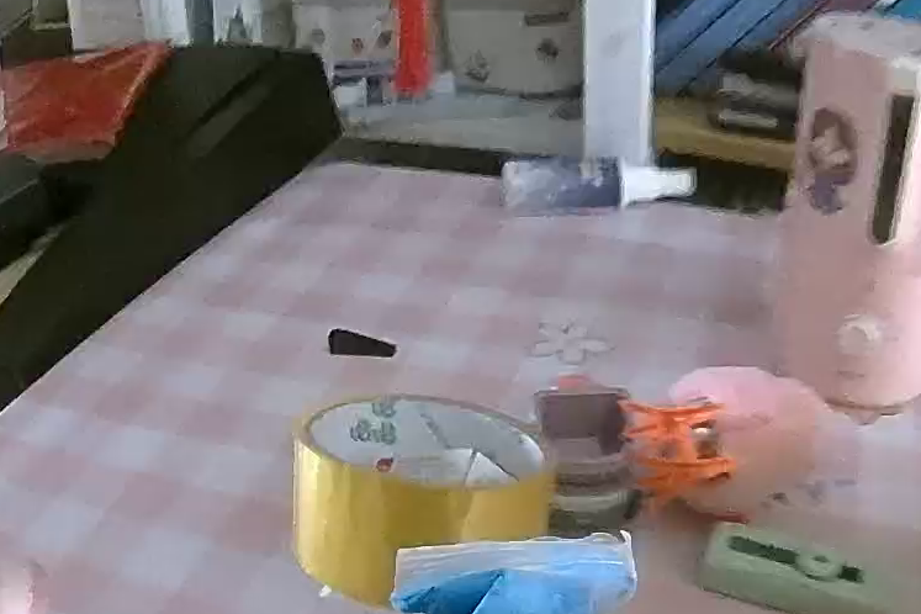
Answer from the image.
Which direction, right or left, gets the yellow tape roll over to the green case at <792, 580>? right
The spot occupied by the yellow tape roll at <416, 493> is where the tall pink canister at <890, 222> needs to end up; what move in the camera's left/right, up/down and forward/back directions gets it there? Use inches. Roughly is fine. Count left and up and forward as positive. (+7, -4, -3)
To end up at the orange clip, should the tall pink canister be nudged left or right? left
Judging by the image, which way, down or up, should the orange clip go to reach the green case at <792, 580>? down
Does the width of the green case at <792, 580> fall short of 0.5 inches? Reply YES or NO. NO.
